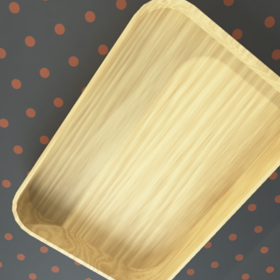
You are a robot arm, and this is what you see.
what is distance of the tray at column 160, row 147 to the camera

It's roughly 168 millimeters from the lens.

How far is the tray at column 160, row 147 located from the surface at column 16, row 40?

The distance is about 100 millimeters.

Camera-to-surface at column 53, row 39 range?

Looks like 153 millimeters.

